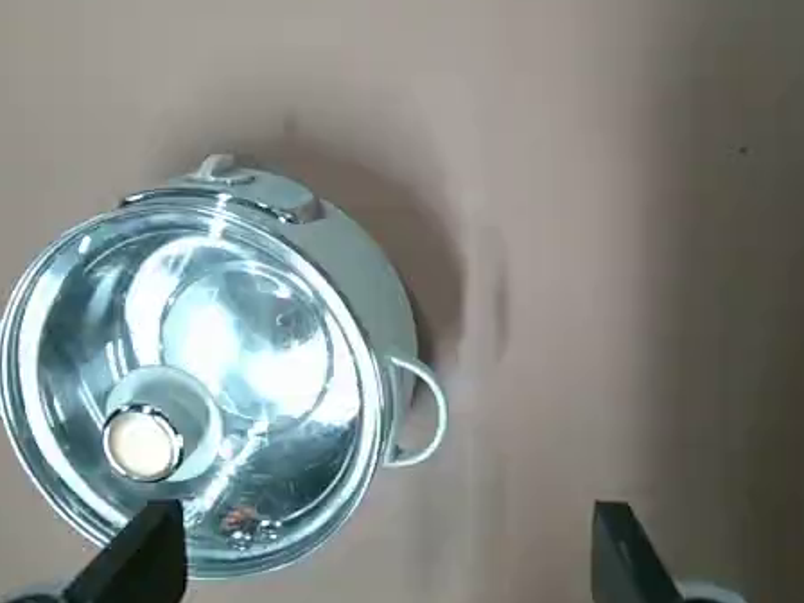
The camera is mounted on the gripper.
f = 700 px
**What's the forward offset of the lid at (205,419) from the fingertips along the tool axis, in cm?**
Around 22.7 centimeters forward.

**How far should the hand move laterally to line up with the lid at (205,419), in cm?**
That's 12.2 centimeters left.

